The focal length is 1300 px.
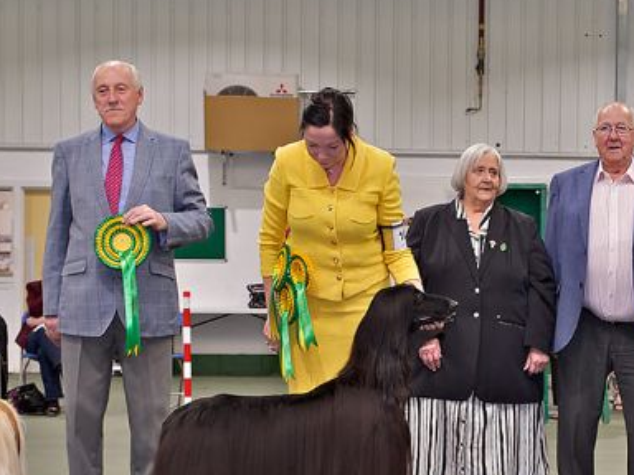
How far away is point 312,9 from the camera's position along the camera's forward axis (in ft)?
49.7

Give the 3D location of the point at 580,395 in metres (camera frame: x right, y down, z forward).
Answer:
(1.06, 0.64, 5.15)

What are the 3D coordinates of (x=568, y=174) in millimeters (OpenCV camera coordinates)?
(1040, -265, 5316)

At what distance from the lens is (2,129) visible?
15.3 meters

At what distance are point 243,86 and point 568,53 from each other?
3789 mm

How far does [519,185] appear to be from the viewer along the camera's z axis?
15.1 m

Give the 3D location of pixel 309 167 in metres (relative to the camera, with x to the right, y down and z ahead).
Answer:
(-0.02, -0.25, 4.70)

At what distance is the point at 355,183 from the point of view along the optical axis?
4.67 metres

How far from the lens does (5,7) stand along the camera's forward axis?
15.3 metres

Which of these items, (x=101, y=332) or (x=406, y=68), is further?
(x=406, y=68)

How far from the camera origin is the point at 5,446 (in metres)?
4.19

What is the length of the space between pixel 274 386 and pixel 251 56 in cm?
395

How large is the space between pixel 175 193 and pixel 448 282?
111 cm

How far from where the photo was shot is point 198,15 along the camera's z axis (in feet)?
50.0

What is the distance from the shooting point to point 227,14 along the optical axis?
1519 centimetres

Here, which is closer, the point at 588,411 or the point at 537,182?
the point at 588,411

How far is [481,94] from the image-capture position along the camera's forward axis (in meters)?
15.1

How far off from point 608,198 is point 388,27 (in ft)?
33.6

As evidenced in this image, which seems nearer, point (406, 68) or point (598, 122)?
point (598, 122)

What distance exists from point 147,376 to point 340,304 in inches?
32.1

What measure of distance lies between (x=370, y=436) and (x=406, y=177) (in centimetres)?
1137
